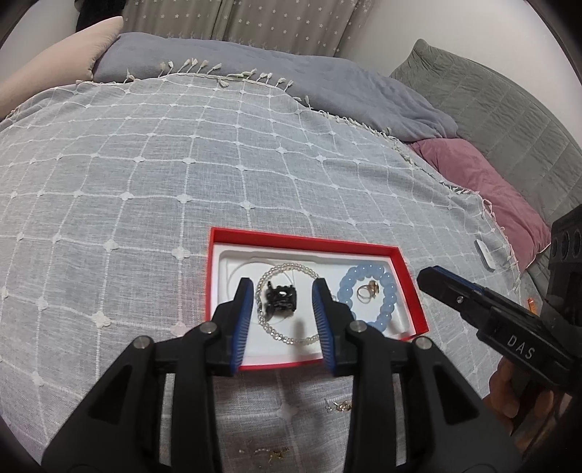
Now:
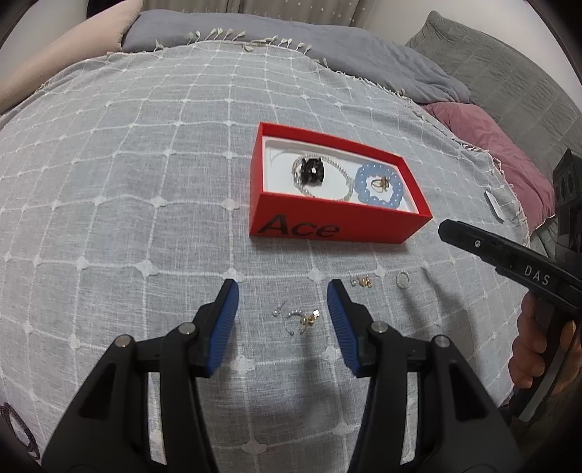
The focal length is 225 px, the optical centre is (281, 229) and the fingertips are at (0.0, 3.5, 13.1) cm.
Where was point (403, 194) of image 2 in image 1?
[397, 300]
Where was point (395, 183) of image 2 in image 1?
[387, 286]
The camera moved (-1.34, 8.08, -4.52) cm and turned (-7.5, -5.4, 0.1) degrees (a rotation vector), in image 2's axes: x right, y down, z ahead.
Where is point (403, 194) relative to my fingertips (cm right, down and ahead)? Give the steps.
Same point in image 1: (397, 300)
Lens distortion: too large to triangulate
Depth by eye ≈ 22.4 cm
Right of the camera ≈ 13.8 cm
Down from the camera ≈ -4.0 cm
Offset = (right, down, depth) - fingertips = (13.8, -4.0, 22.4) - (0.0, 3.5, 13.1) = (13.8, -7.5, 9.3) cm
Between the fingers? no
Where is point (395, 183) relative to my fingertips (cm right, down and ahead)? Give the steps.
Same point in image 1: (387, 286)
Lens distortion: too large to triangulate
Depth by eye ≈ 22.7 cm
Right of the camera ≈ 12.9 cm
Down from the camera ≈ -5.2 cm
Offset = (right, down, depth) - fingertips = (12.9, -5.2, 22.7) - (0.0, 3.5, 13.1) = (12.9, -8.7, 9.6) cm
Between the fingers? no
